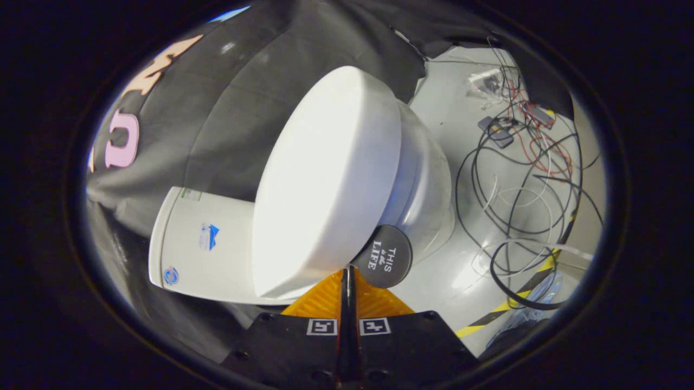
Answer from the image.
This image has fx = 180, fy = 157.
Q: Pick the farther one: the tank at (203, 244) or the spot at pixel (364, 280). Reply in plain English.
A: The tank at (203, 244), I'd say.
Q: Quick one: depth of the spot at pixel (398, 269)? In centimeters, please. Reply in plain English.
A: Somewhere near 9.7 centimeters.
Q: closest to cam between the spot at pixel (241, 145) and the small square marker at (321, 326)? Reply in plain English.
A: The small square marker at (321, 326) is closest.
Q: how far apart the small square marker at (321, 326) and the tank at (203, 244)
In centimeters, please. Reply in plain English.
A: I'd say 42.0 centimeters.
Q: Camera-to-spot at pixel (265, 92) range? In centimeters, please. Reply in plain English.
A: Somewhere near 45.6 centimeters.
